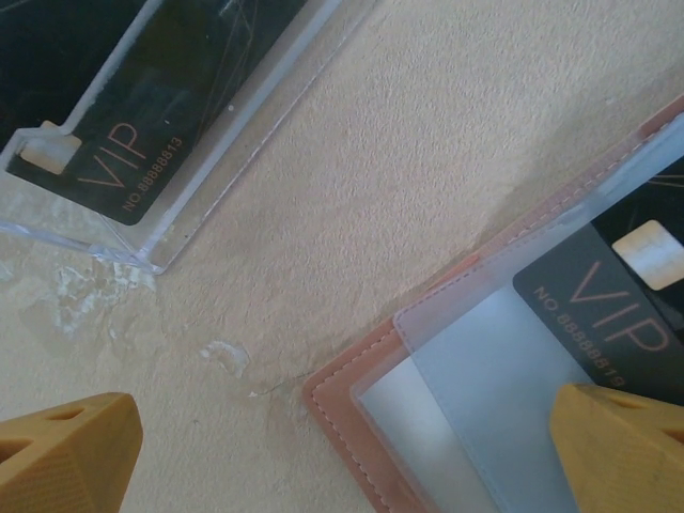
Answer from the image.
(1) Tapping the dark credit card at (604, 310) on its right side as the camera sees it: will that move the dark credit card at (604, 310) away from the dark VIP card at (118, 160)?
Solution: No
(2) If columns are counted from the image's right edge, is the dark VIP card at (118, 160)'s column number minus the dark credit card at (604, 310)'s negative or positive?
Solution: Positive
